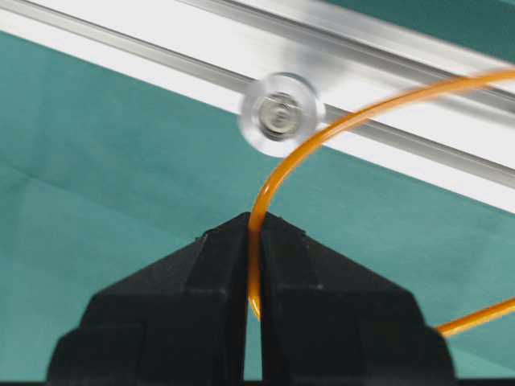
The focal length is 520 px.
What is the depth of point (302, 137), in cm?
21.0
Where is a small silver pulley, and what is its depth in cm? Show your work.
Position in the image: (283, 110)
Opposite edges: (248, 142), (307, 82)
Span in pixels = √((307 − 248)² + (142 − 82)²) = 84 px
Real span ≈ 3.4 cm
Depth = focal length × real span ÷ span in pixels = 520 × 3.4 ÷ 84 = 21.0 cm
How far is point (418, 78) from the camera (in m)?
0.229
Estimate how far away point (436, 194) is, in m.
0.268
